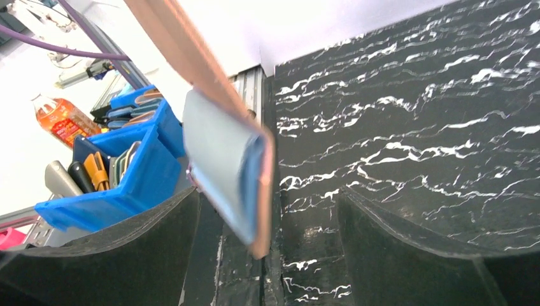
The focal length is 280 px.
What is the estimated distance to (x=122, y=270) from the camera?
2.80 inches

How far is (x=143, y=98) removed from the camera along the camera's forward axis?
60.8cm

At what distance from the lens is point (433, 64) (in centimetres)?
49.7

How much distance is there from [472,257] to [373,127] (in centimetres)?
43.4

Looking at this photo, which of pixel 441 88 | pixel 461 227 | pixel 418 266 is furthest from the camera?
pixel 441 88

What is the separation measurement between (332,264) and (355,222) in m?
0.252

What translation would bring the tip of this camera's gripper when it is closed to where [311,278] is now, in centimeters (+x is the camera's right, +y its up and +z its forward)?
(5.3, -13.2, 19.0)

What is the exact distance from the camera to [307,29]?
2.121 ft

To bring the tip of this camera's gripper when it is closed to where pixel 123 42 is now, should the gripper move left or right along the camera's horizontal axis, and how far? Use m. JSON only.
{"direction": "left", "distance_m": 0.176}

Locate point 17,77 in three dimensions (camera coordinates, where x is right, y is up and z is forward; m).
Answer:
(-1.736, 0.537, 1.876)

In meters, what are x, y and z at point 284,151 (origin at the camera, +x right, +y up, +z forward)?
(0.025, 0.008, 0.497)

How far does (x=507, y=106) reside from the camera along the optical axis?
389mm

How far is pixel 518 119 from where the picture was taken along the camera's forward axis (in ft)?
1.217

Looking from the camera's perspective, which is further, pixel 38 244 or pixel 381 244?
pixel 38 244

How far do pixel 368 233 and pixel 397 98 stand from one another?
0.439m

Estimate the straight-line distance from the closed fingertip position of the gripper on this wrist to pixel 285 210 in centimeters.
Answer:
27.5

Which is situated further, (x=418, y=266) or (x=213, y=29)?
(x=213, y=29)

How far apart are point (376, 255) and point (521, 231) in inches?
12.12

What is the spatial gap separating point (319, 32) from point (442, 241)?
2.166 feet

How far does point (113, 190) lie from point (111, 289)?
0.407m

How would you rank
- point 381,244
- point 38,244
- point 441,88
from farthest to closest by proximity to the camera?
point 38,244
point 441,88
point 381,244

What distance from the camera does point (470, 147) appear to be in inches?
14.61

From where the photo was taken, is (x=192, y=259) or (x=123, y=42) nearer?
(x=123, y=42)

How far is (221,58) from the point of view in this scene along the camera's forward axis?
2.306 ft

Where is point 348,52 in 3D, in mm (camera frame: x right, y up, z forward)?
(176, 234, 625)

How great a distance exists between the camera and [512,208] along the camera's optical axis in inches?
12.06

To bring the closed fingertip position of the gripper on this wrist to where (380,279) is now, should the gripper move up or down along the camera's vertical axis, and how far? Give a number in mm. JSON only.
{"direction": "down", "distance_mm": 21}
